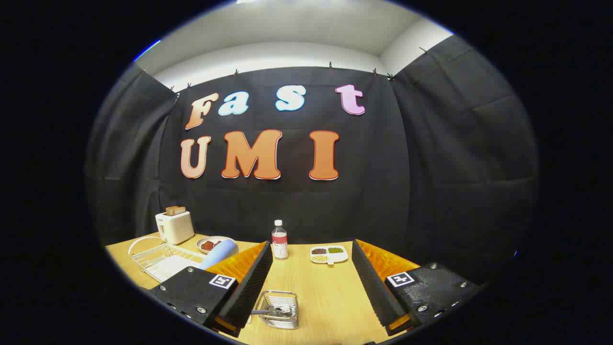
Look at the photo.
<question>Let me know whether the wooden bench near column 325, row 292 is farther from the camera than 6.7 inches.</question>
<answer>Yep</answer>
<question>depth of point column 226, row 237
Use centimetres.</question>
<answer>Its depth is about 67.2 centimetres.</answer>
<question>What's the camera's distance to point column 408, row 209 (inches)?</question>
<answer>That's 32.4 inches.</answer>
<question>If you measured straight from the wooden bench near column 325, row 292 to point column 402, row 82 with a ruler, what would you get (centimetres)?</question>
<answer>Just about 142.5 centimetres.</answer>
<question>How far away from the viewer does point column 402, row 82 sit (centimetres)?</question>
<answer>Depth: 79.2 centimetres.</answer>
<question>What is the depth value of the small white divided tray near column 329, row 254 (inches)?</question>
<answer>Around 21.9 inches.</answer>
